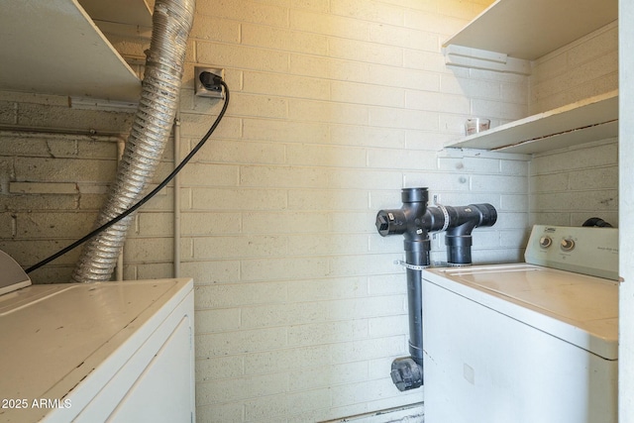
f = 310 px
the washer control panel observed depth (feet): 4
the black pvc pipe depth (feet): 5
pixel (226,47) camera depth (feet): 4
closer: pixel (480,219) or pixel (528,63): pixel (480,219)
pixel (85,149) distance from lens (feet): 4
measured distance the washer control panel at (575,250) to the black pvc pipe at (420,260) (feet): 2
